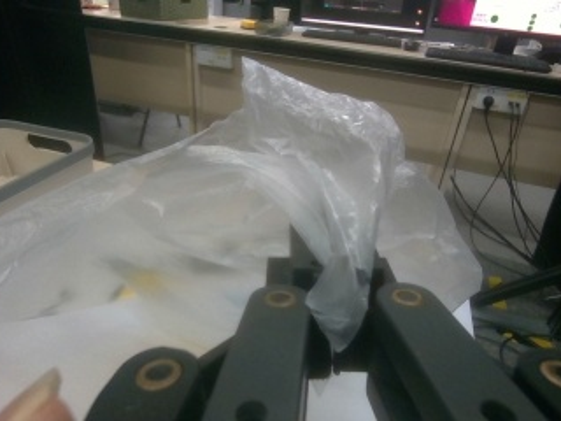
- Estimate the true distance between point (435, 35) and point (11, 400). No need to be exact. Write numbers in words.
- Two hundred two centimetres
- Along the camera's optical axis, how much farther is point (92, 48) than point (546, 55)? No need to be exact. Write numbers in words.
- Thirty-one centimetres
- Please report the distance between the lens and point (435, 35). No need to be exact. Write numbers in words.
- One hundred seventy-nine centimetres
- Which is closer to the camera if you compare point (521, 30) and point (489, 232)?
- Point (521, 30)
